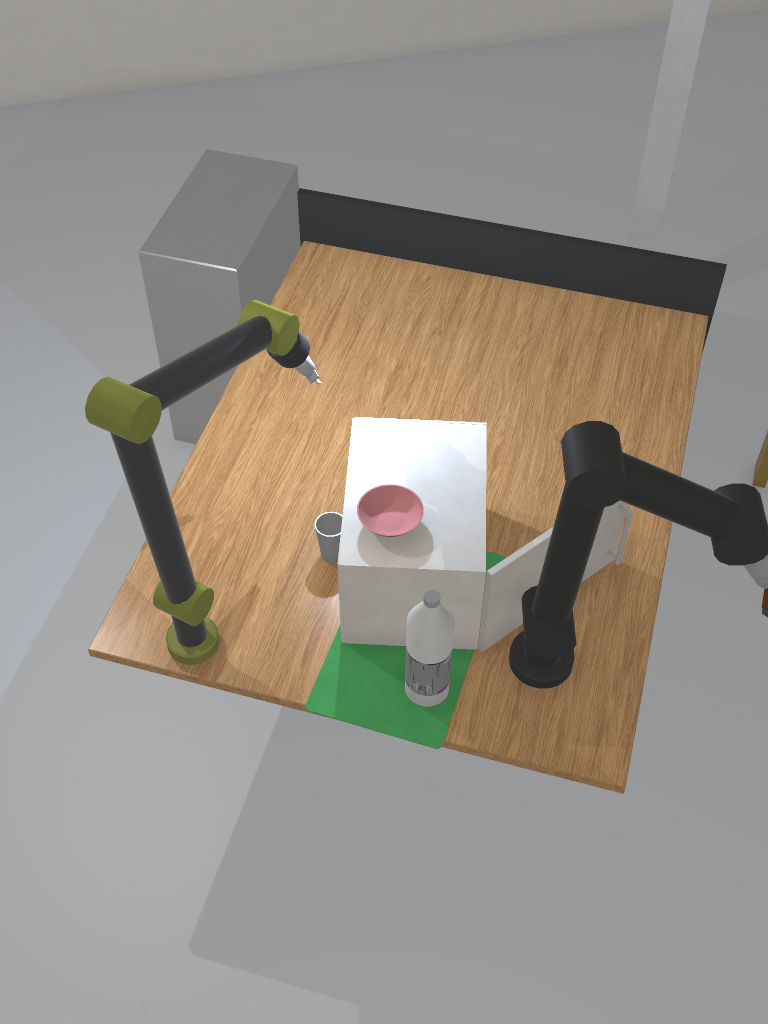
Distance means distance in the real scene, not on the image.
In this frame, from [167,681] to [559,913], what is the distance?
45.12 inches

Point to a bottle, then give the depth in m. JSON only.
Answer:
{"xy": [428, 651], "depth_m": 2.207}

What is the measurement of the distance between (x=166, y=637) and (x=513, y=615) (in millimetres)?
702

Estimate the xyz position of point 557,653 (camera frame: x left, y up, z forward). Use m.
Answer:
(-0.333, -0.272, 2.306)

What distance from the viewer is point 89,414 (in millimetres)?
1861

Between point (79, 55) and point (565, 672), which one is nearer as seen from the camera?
point (565, 672)

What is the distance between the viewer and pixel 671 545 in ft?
11.24

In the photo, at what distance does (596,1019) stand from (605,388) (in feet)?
4.72

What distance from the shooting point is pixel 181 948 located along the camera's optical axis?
2.69m

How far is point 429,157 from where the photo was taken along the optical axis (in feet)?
15.18

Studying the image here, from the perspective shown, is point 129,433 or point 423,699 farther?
point 423,699

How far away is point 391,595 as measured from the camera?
2.31 metres

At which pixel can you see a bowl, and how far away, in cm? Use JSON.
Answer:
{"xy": [390, 510], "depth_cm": 232.8}

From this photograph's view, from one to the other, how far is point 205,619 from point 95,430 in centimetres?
144.1

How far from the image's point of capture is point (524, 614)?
2.31m

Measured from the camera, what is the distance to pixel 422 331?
3.06 m

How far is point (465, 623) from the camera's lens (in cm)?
237.4

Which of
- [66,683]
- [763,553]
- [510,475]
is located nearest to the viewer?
[763,553]

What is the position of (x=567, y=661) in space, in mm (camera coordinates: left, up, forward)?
(-365, -297, 2388)
